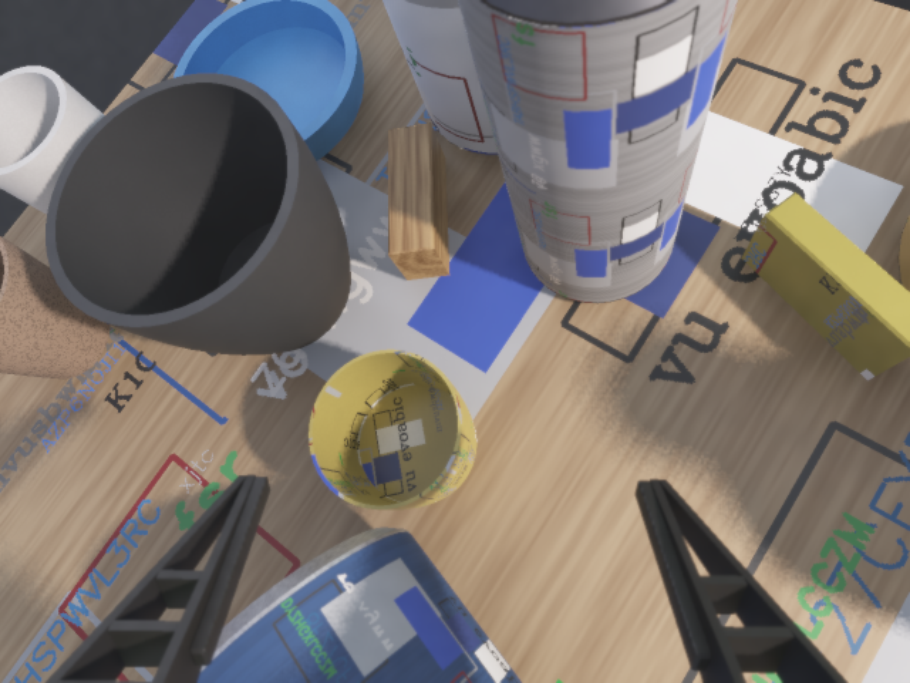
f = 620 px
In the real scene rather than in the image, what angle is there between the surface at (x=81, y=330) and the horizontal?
about 81°
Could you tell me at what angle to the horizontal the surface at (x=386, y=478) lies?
about 0°
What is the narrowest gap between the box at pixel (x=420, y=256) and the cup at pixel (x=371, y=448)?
about 40mm
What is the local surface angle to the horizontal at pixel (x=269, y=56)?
about 0°
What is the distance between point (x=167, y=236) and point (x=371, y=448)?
about 108mm
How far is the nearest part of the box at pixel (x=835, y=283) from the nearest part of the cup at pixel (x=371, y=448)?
about 105mm
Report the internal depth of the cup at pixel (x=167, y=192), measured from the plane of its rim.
about 66mm
